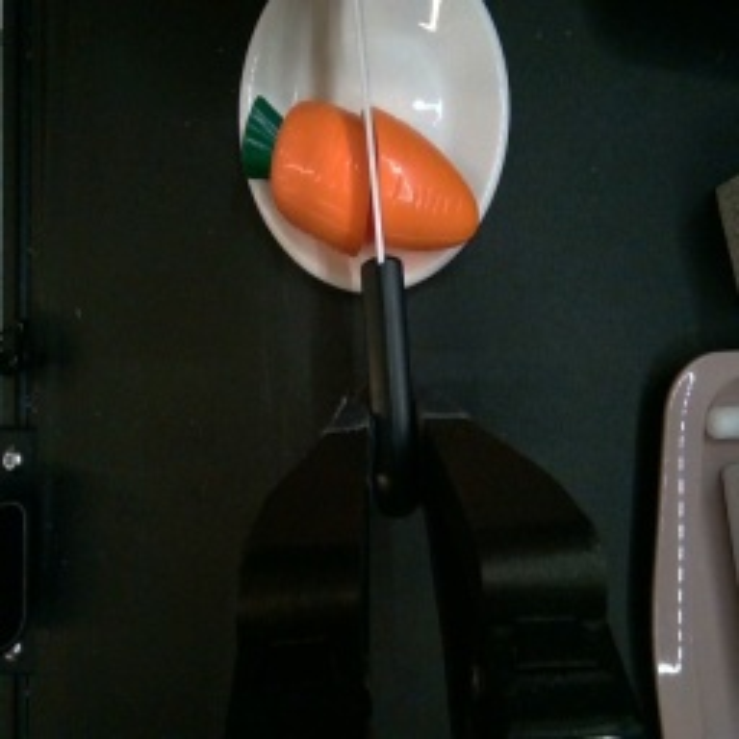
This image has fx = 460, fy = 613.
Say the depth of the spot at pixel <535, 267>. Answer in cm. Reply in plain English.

Looking through the camera, the spot at pixel <535, 267> is about 17.0 cm away.

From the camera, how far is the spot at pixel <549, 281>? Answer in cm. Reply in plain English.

From the lens, the spot at pixel <549, 281> is about 17.0 cm away.

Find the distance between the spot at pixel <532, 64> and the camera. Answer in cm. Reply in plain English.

From the viewpoint of this photo, the spot at pixel <532, 64> is 17.3 cm away.

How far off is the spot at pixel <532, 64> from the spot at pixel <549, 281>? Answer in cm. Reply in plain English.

The distance of the spot at pixel <549, 281> from the spot at pixel <532, 64> is about 6.3 cm.

